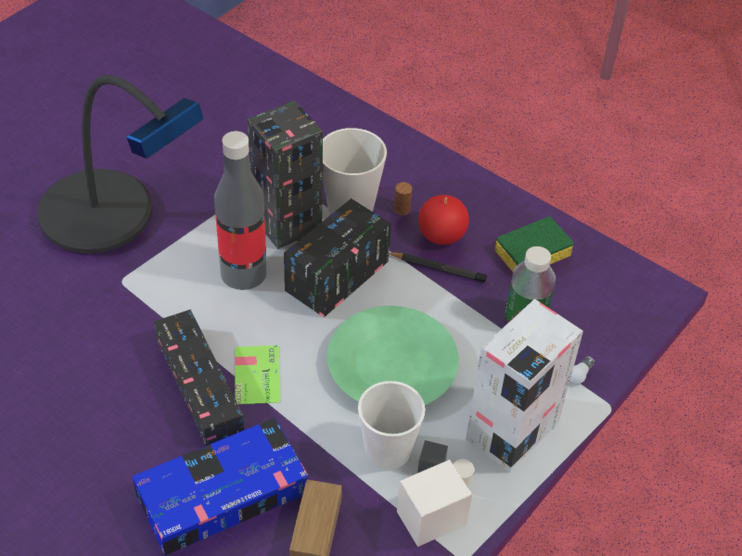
If I'm looking through this camera, how far away is the spot at <485, 28>?
3.08 metres

Between the box located at <522, 384> and the bottle located at <530, 282>, how far is it?
0.21 metres

The pencil located at <441, 266> to the cup located at <390, 417>, how far?
0.26 metres

the depth at the bottle located at <530, 282>?
1.47 metres

Of the two, the box located at <522, 384> and the pencil located at <441, 266>, which is closest to the camera?
The box

How much distance separates the camera from the cup located at <390, 417>?
1.41 metres

What is the direct line distance between the spot at <647, 179> and the spot at <485, 28>?
0.62 metres

Check if the spot at <377, 421> is closer to camera than the spot at <304, 102>. Write 1 for yes and 0 for no.
1

